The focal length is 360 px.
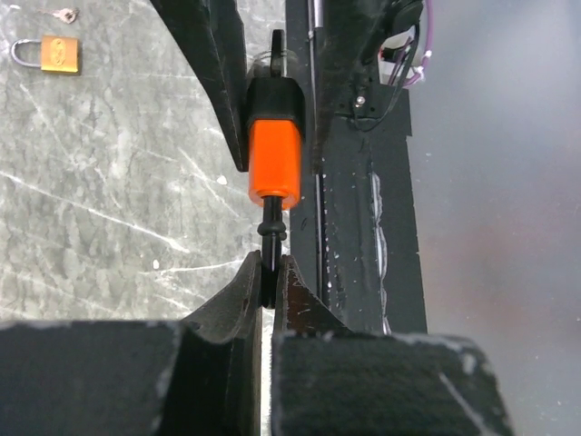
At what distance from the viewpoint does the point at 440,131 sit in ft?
1.515

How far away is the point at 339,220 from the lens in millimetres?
399

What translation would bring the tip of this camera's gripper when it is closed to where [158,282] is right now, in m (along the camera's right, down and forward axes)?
(-0.118, 0.042, 0.186)

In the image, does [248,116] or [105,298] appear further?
[105,298]

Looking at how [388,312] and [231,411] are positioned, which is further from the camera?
[388,312]

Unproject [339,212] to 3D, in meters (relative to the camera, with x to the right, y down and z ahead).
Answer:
(0.057, -0.009, 0.401)

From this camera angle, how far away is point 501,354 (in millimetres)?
422

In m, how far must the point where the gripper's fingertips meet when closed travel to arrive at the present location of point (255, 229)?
0.225

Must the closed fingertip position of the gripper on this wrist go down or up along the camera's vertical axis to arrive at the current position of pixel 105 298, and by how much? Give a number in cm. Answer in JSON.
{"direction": "down", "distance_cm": 5.3}

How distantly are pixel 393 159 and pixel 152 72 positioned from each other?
29.0cm

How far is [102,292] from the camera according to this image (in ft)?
1.051

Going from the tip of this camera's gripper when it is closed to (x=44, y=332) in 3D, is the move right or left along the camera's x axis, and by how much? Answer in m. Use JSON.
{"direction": "left", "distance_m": 0.017}

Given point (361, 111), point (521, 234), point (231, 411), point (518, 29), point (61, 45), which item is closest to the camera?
point (231, 411)

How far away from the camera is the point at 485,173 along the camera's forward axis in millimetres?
470

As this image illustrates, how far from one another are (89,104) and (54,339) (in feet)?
1.258

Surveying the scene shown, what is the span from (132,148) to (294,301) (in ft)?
1.042

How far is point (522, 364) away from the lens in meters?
0.428

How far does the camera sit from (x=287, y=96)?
0.127 metres

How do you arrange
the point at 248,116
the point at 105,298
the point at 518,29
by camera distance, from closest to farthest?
1. the point at 248,116
2. the point at 105,298
3. the point at 518,29

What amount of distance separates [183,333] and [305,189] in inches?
14.42

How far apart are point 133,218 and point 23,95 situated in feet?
0.512

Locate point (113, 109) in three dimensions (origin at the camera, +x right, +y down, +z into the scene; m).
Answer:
(-0.177, -0.112, 0.355)

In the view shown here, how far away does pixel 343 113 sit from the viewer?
0.420m

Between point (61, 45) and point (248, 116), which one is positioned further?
point (61, 45)

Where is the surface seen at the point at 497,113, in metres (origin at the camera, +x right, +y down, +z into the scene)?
(0.294, -0.152, 0.499)

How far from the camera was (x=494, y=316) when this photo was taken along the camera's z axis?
430mm

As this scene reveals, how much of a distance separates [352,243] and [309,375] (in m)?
0.373
